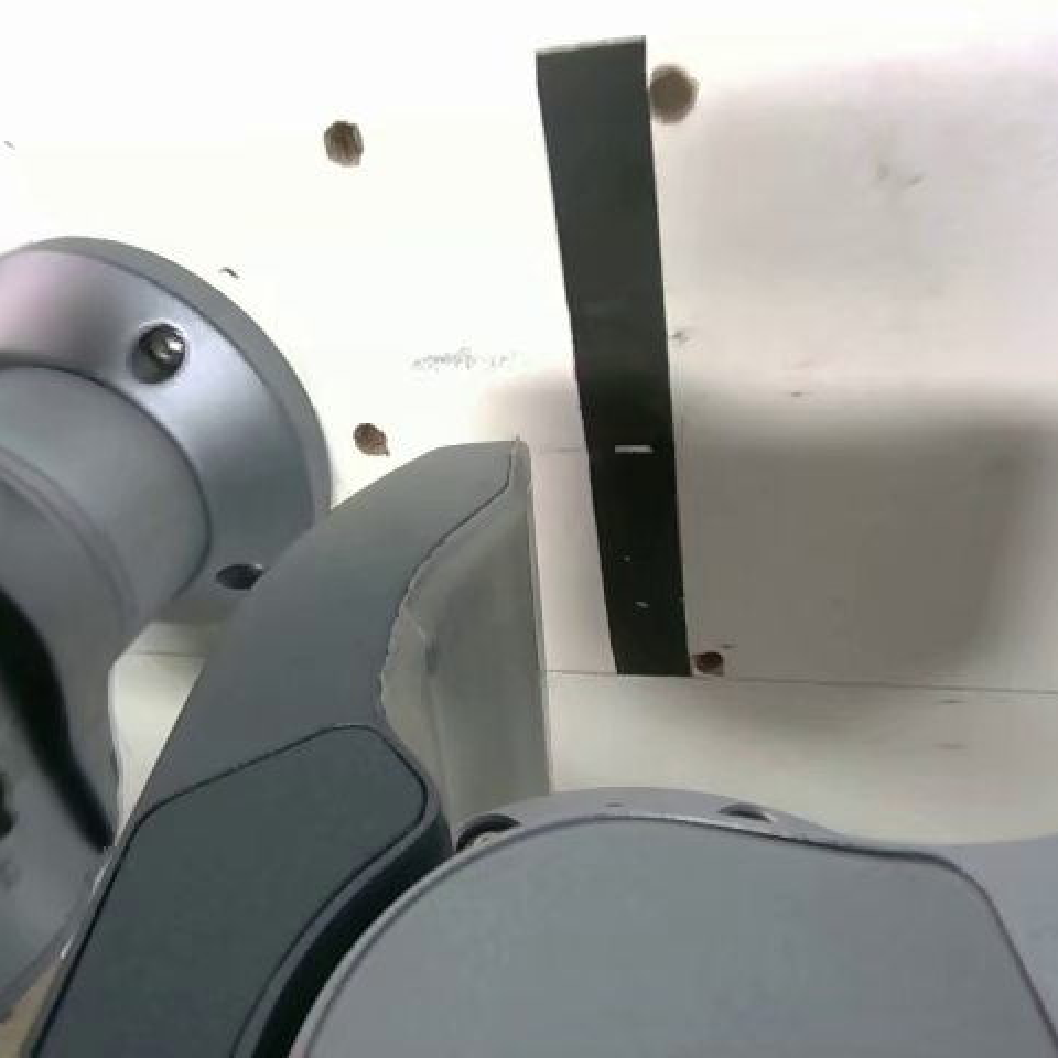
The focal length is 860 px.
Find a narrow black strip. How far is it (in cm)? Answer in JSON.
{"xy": [594, 98], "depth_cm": 15.6}
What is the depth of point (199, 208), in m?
0.184
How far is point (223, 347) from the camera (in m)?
0.188
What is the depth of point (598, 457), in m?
0.197
